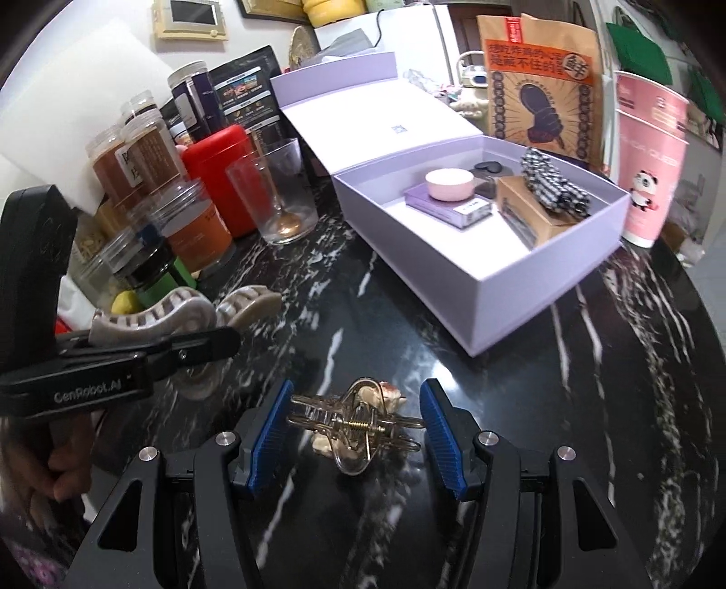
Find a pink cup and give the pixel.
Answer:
(649, 167)

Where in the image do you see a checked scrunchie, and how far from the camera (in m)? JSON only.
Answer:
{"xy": [551, 183], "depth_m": 0.165}

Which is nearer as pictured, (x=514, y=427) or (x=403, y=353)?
(x=514, y=427)

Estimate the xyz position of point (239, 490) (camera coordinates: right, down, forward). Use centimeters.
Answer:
(-3.2, 5.0, 6.1)

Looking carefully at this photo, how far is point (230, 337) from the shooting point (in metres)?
0.15

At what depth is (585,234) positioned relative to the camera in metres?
0.14

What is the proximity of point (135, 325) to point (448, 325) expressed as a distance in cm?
18.5

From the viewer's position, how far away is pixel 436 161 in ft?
0.97

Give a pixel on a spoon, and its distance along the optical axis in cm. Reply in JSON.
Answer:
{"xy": [288, 224], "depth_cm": 29.0}

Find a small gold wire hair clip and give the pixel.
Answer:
[358, 423]

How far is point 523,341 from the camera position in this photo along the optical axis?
0.15 meters

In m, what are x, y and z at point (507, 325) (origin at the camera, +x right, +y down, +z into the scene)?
(0.093, 0.010, 0.154)

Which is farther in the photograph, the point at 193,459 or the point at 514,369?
the point at 514,369

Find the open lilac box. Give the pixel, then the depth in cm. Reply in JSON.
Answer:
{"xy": [431, 276], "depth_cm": 16.4}

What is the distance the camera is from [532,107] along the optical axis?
0.22m

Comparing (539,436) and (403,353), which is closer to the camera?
(539,436)

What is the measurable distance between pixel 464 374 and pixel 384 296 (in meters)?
0.09

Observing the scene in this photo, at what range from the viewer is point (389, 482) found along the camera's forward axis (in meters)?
0.12

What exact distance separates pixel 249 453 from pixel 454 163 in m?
0.36

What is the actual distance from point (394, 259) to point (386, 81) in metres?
0.38

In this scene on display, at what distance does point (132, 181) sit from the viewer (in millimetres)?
237

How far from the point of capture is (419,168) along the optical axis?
295 mm

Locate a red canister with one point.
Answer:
[223, 172]
